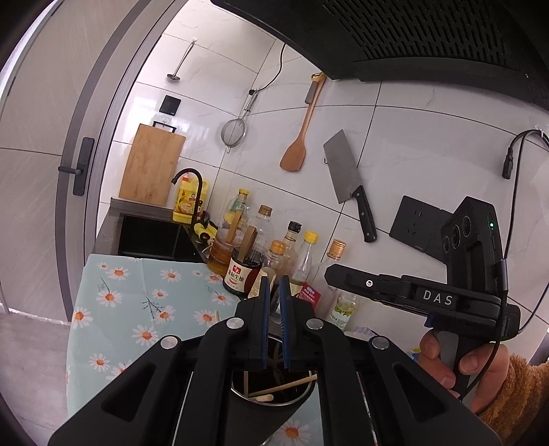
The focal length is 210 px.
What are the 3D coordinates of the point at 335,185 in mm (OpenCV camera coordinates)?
(150, -112, 510)

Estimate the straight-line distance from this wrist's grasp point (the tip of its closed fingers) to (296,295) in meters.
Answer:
0.383

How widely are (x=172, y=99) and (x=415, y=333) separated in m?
1.226

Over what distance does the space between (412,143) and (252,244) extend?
0.466m

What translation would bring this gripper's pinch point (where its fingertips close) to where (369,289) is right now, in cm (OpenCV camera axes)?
(7.4, 1.3, 2.2)

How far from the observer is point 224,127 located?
952 mm

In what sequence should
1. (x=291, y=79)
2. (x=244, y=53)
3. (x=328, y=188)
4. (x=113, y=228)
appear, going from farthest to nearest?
(x=244, y=53), (x=291, y=79), (x=113, y=228), (x=328, y=188)

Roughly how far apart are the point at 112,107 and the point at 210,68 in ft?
1.724

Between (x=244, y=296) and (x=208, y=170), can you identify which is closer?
(x=244, y=296)

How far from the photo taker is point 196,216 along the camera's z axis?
3.134ft

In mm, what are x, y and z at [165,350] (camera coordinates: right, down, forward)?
(-40, 44, 60)

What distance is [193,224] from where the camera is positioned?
0.947 metres

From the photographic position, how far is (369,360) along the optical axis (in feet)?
0.201

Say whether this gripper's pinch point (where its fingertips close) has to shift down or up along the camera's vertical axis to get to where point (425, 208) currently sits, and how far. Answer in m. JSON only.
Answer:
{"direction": "up", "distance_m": 0.075}

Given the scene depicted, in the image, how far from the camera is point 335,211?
20.03 inches

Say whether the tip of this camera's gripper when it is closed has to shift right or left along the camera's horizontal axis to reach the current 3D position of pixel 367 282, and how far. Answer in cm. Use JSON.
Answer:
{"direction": "right", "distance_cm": 7.3}

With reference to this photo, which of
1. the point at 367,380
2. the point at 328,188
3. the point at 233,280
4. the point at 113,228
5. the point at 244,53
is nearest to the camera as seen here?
the point at 367,380

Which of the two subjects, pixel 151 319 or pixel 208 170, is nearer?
pixel 151 319

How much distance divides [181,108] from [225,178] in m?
0.433

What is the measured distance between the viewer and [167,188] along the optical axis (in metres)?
0.945

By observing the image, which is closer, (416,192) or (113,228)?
(416,192)

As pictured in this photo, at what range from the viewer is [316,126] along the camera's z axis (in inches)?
23.08

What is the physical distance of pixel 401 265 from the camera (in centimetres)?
36.5

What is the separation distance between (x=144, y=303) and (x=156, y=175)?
0.715 m

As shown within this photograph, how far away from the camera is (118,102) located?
64.1 centimetres

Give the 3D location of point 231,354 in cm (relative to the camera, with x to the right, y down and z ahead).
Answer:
(-1.7, 4.6, 6.7)

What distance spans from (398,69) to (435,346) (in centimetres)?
55.8
